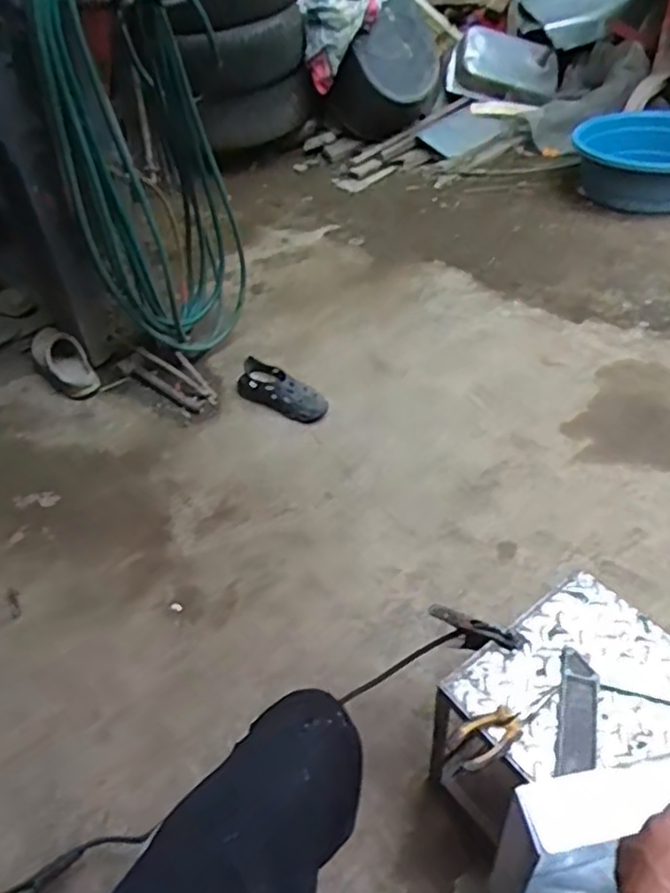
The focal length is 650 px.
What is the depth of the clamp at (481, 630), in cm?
94.1
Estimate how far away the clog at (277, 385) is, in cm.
174.8
